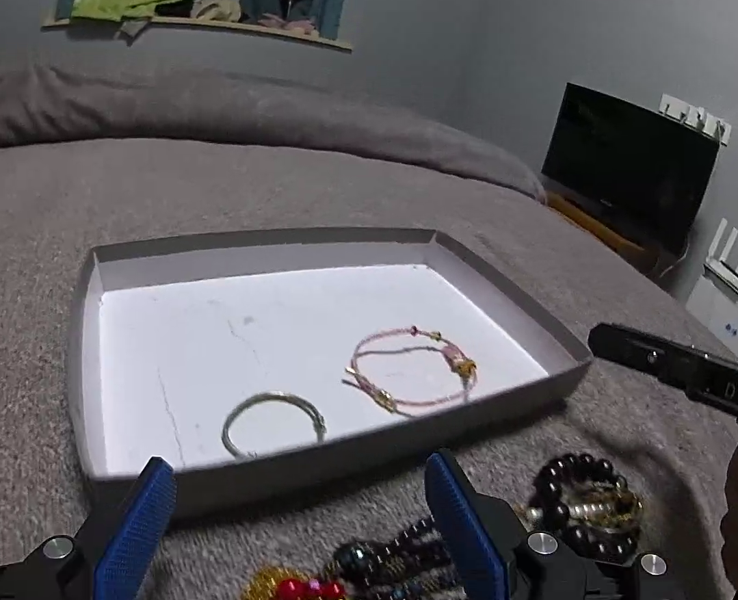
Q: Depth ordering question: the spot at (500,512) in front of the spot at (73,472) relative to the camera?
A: yes
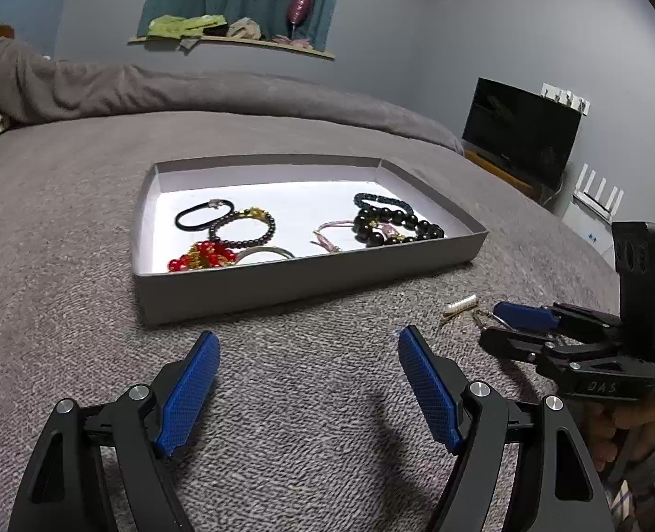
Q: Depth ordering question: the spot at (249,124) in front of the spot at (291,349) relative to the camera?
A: no
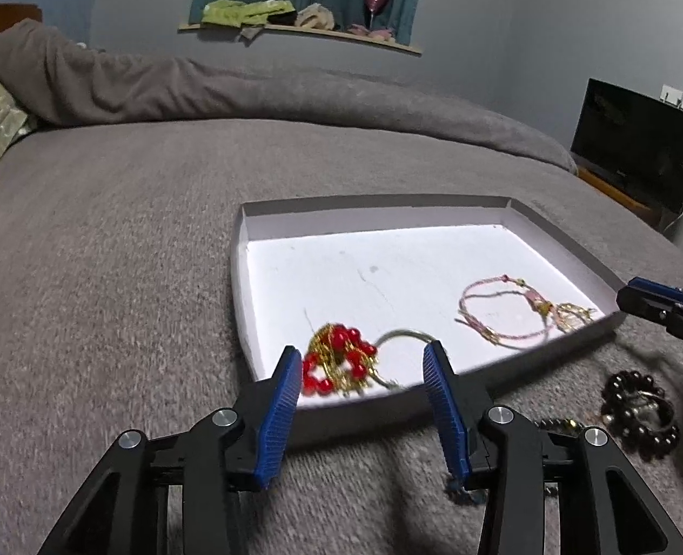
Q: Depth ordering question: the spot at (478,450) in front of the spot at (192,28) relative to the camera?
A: yes
